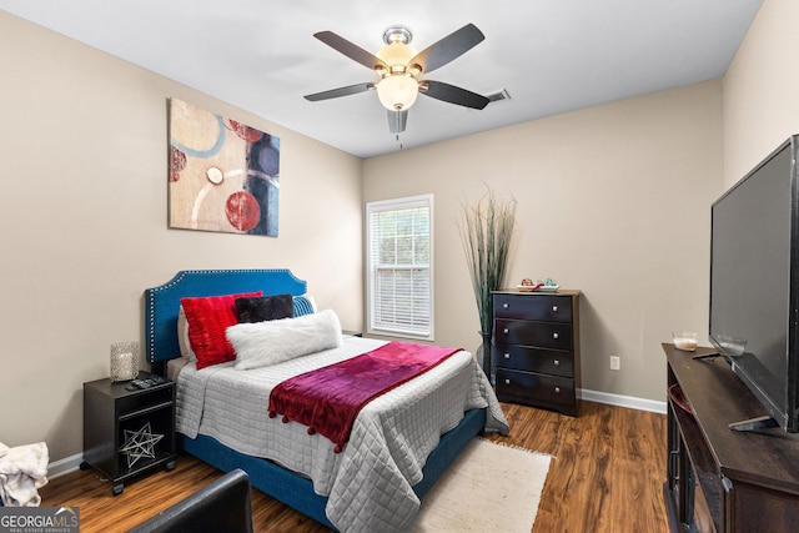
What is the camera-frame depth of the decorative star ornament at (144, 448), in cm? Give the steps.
Opposite edges: (120, 452), (163, 434)
Real size parallel to the image plane ≈ 28.7 cm
Size in the image = √((163 − 120)² + (452 − 434)²) = 47 px
Focal length ≈ 360 px
Distance from the camera = focal length × real size ÷ size in the image = 360 × 28.7 ÷ 47 = 219.8 cm
